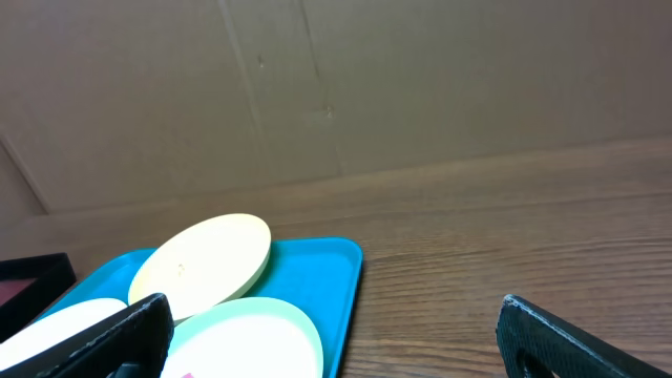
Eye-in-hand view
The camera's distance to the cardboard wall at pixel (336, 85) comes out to 59 cm.
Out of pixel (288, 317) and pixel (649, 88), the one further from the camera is pixel (649, 88).
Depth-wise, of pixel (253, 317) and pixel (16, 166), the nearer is pixel (253, 317).
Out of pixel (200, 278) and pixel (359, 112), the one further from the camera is pixel (359, 112).
